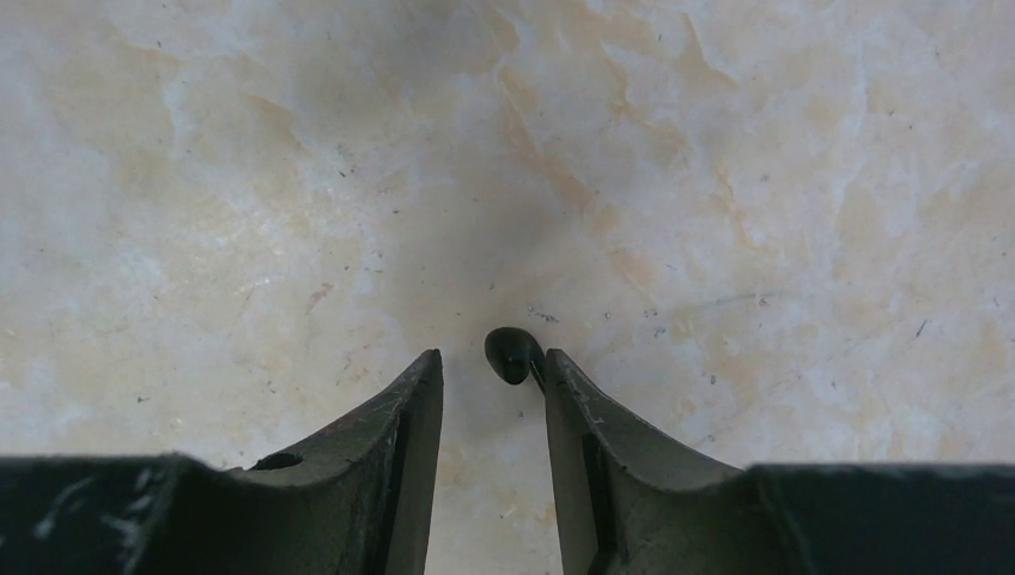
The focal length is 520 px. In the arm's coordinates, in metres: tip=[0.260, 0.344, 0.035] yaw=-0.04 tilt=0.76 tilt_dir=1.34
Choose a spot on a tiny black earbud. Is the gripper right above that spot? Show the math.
Tiny black earbud: at (510, 352)
Where the gripper would land: (485, 349)
Error right in the image ≈ 0.007 m
Error up in the image ≈ -0.001 m
Image right, in the arm's axes = (cos(yaw), sin(yaw)) = (cos(-0.04), sin(-0.04)) = (0.999, -0.040)
Image up, in the arm's axes = (-sin(yaw), cos(yaw)) = (0.040, 0.999)
Move = error right · image right + error up · image up = 0.007 · (0.999, -0.040) + (-0.001) · (0.040, 0.999) = (0.007, -0.001) m
Goal = tip + move = (0.260, 0.344) + (0.007, -0.001) = (0.267, 0.343) m
Length of the move = √(0.007² + (-0.001)²) = 0.007 m
Lined up (within 0.02 m)? 0.007 < 0.02, so yes
